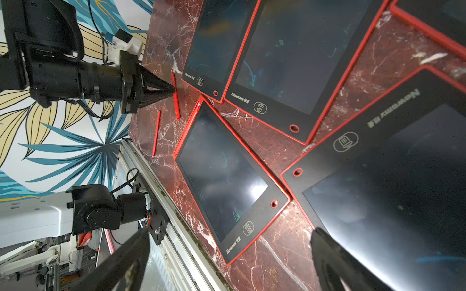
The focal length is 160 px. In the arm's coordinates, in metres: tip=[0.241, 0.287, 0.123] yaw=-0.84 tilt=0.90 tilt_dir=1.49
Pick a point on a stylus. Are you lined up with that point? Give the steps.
Stylus: pixel (173, 80)
Going straight down, the gripper lands at: (296, 204)
Offset right in the picture ~ -0.261 m
Offset up in the picture ~ 0.219 m
Picture right, in the arm's axes = (cos(yaw), sin(yaw)) = (cos(-0.84), sin(-0.84)) = (0.667, -0.745)
Picture up, in the arm's axes = (-sin(yaw), cos(yaw)) = (0.745, 0.667)
Move = offset right * picture right + offset up * picture up = -0.261 * (0.667, -0.745) + 0.219 * (0.745, 0.667) = (-0.011, 0.341) m
New position = tip + move = (0.241, 0.287) + (-0.011, 0.341) = (0.230, 0.628) m
Length of the move = sqrt((-0.011)**2 + 0.341**2) = 0.341 m
Lined up (within 0.02 m)? 0.341 >= 0.02, so no
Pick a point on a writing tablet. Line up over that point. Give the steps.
Writing tablet: pixel (306, 41)
Going straight down, the gripper lands at: (296, 204)
Offset right in the picture ~ 0.021 m
Offset up in the picture ~ 0.165 m
Picture right, in the arm's axes = (cos(yaw), sin(yaw)) = (cos(-0.84), sin(-0.84)) = (0.667, -0.745)
Picture up, in the arm's axes = (-sin(yaw), cos(yaw)) = (0.745, 0.667)
Move = offset right * picture right + offset up * picture up = 0.021 * (0.667, -0.745) + 0.165 * (0.745, 0.667) = (0.137, 0.094) m
New position = tip + move = (0.241, 0.287) + (0.137, 0.094) = (0.378, 0.381) m
Length of the move = sqrt(0.137**2 + 0.094**2) = 0.166 m
Lined up before moving (within 0.02 m)? 0.166 >= 0.02, so no
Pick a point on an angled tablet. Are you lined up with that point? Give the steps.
Angled tablet: pixel (224, 22)
Going straight down, the gripper lands at: (296, 204)
Offset right in the picture ~ -0.100 m
Offset up in the picture ~ 0.257 m
Picture right, in the arm's axes = (cos(yaw), sin(yaw)) = (cos(-0.84), sin(-0.84)) = (0.667, -0.745)
Picture up, in the arm's axes = (-sin(yaw), cos(yaw)) = (0.745, 0.667)
Move = offset right * picture right + offset up * picture up = -0.100 * (0.667, -0.745) + 0.257 * (0.745, 0.667) = (0.125, 0.246) m
New position = tip + move = (0.241, 0.287) + (0.125, 0.246) = (0.366, 0.533) m
Length of the move = sqrt(0.125**2 + 0.246**2) = 0.276 m
Lined up (within 0.02 m)? 0.276 >= 0.02, so no
